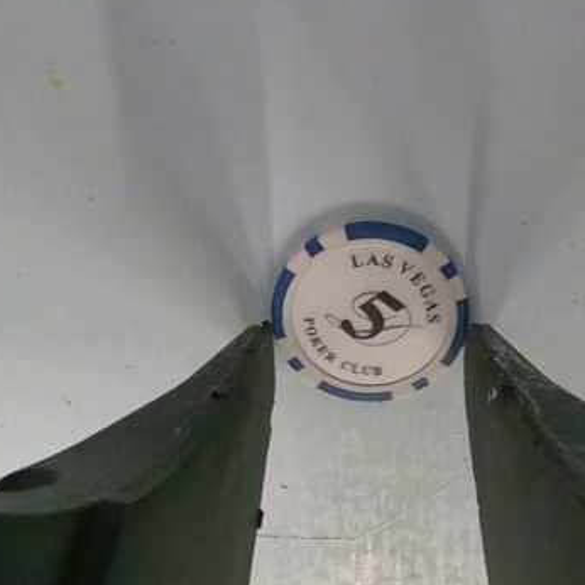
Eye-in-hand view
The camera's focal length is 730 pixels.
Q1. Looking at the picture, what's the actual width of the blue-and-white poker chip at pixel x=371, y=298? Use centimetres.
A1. Probably around 4.0 centimetres.

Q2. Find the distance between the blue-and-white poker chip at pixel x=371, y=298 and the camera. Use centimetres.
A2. The camera is 14.5 centimetres from the blue-and-white poker chip at pixel x=371, y=298.

